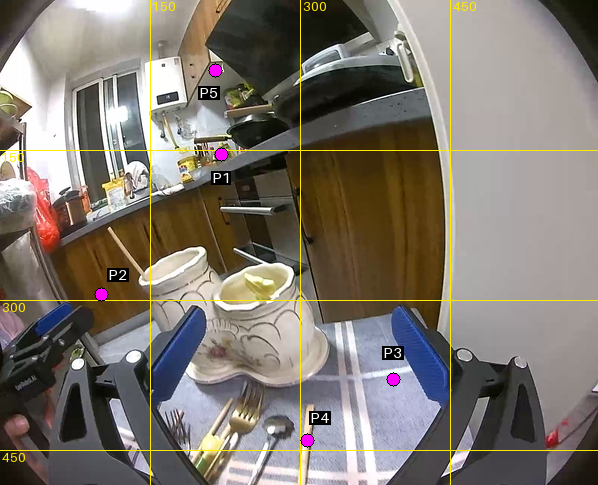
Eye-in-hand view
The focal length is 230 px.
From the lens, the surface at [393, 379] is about 19.4 cm away.
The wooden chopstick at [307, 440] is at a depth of 15.1 cm.
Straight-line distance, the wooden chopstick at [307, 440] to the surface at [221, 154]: 182.3 cm.
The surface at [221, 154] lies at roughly 163.0 cm from the camera.
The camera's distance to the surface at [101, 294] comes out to 108.8 cm.
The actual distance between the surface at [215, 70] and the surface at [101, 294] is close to 168.6 cm.
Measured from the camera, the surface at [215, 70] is 116.7 cm away.
